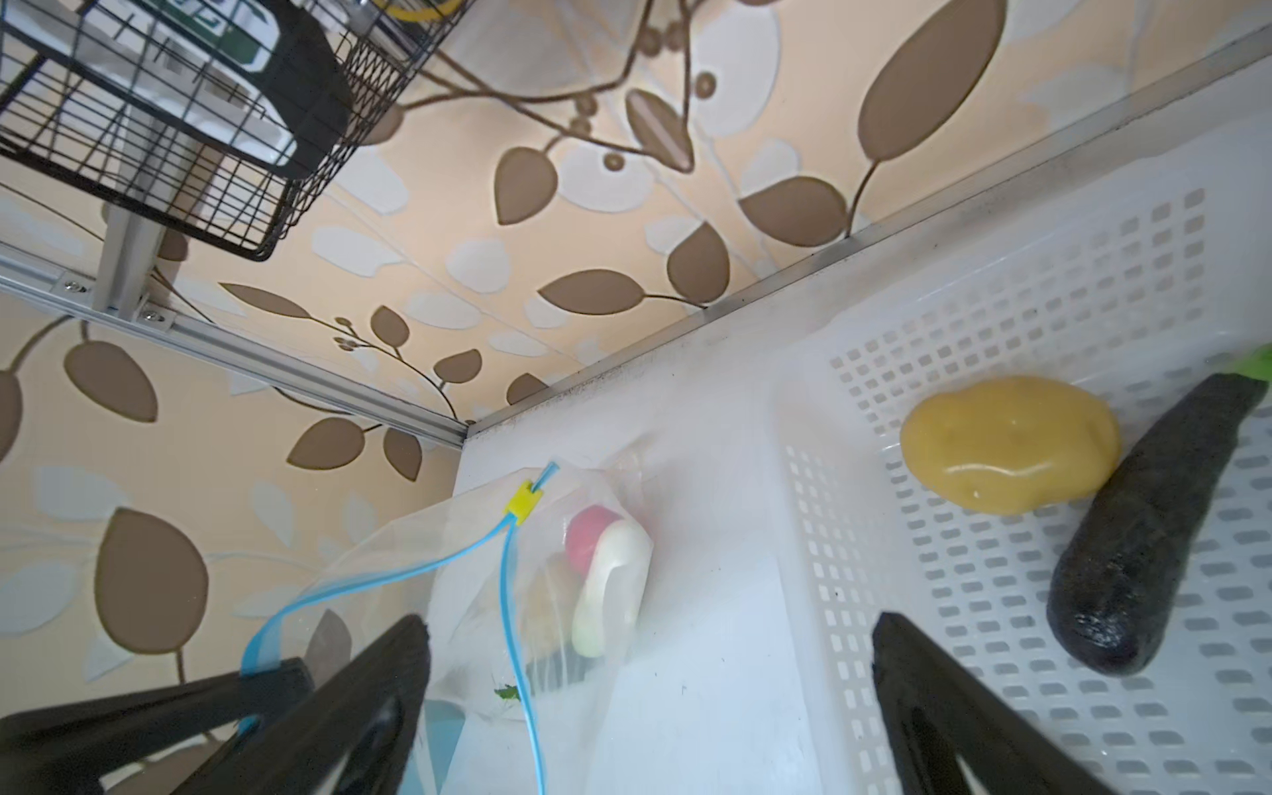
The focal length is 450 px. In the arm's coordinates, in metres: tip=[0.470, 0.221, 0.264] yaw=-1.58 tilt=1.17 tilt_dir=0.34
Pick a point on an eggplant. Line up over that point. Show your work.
Eggplant: at (1157, 536)
Spot straight below the gripper: (921, 672)
Gap right in the image ~ 0.117 m
Gap up in the image ~ 0.042 m
Image right, in the arm's axes = (cos(yaw), sin(yaw)) = (cos(-1.58), sin(-1.58)) = (-0.009, -1.000)
Image up, in the arm's axes = (-sin(yaw), cos(yaw)) = (1.000, -0.009)
Move = gap right * image right + gap up * image up = 0.117 * (-0.009, -1.000) + 0.042 * (1.000, -0.009) = (0.041, -0.117) m
Target = tip + move = (0.470, 0.221) + (0.041, -0.117) = (0.511, 0.104) m
Length of the move = sqrt(0.041**2 + (-0.117)**2) = 0.124 m
Lined up before moving (within 0.02 m)? 0.124 >= 0.02, so no
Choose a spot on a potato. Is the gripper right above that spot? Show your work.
Potato: at (1007, 444)
Spot straight below the gripper: (921, 672)
Gap right in the image ~ 0.080 m
Gap up in the image ~ 0.089 m
Image right, in the arm's axes = (cos(yaw), sin(yaw)) = (cos(-1.58), sin(-1.58)) = (-0.009, -1.000)
Image up, in the arm's axes = (-sin(yaw), cos(yaw)) = (1.000, -0.009)
Move = gap right * image right + gap up * image up = 0.080 * (-0.009, -1.000) + 0.089 * (1.000, -0.009) = (0.088, -0.081) m
Target = tip + move = (0.470, 0.221) + (0.088, -0.081) = (0.558, 0.140) m
Length of the move = sqrt(0.088**2 + (-0.081)**2) = 0.120 m
Lined up (within 0.02 m)? 0.120 >= 0.02, so no
